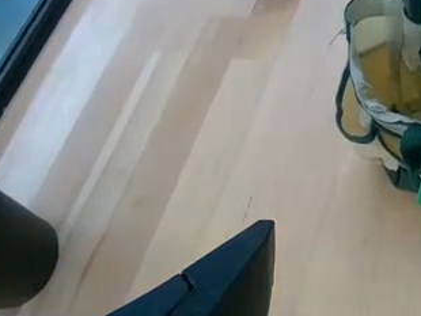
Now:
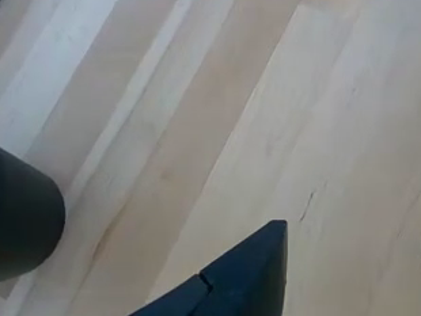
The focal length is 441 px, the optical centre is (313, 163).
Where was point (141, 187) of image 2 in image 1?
[118, 217]
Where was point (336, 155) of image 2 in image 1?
[267, 164]
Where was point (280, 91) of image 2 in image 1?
[221, 124]
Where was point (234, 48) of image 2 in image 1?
[185, 99]
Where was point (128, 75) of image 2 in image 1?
[106, 134]
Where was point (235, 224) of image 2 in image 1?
[192, 232]
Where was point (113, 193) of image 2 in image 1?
[96, 225]
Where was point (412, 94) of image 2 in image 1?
[323, 107]
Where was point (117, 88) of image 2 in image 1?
[98, 145]
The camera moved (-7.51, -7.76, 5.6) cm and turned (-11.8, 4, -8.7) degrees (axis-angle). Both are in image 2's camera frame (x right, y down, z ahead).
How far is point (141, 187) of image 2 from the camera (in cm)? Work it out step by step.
Match in image 1: (118, 217)
Lens distortion: small
Without the rotation = (118, 217) rotated by (11.8, -4, 8.7) degrees = (80, 93)
Disparity in y = 93 - 187 = -94 px
Pixels from centre = 93 - 163 = -70 px
Depth = (focal length · move down - pixels from centre · move ahead) / disparity = (441 · (-7.76) - (-70) · 5.6) / (-94) = (-3422.16 - (-392)) / (-94) = -3030.16 / (-94) = 32.2 cm
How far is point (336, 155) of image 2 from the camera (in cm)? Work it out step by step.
Match in image 1: (267, 164)
Lens distortion: small
Without the rotation = (267, 164) rotated by (11.8, -4, 8.7) degrees = (242, 62)
Disparity in x = 242 - 336 = -94 px
Pixels from centre = 242 - 313 = -71 px
Depth = (focal length · move right - pixels from centre · move ahead) / disparity = (441 · (-7.51) - (-71) · 5.6) / (-94) = (-3311.91 - (-397.6)) / (-94) = -2914.31 / (-94) = 31.0 cm
